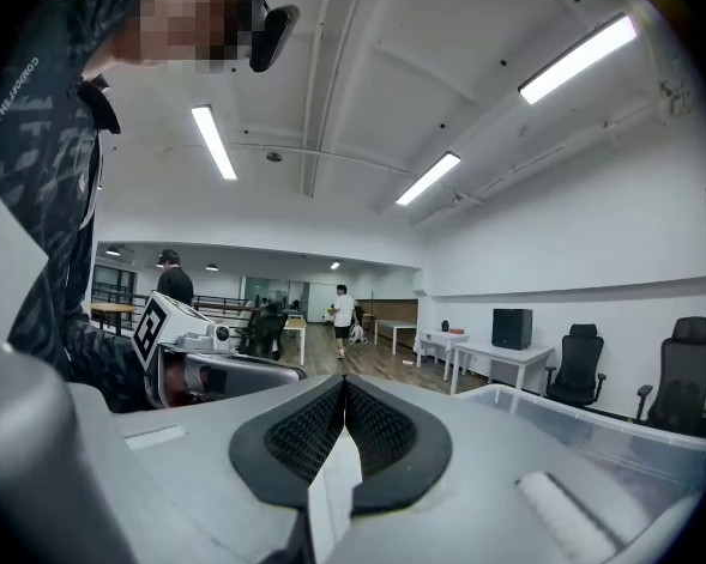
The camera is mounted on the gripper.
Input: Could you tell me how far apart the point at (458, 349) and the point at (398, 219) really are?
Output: 3.03 m
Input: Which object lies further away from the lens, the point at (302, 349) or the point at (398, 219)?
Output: the point at (398, 219)
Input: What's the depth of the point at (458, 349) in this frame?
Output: 2.11 m
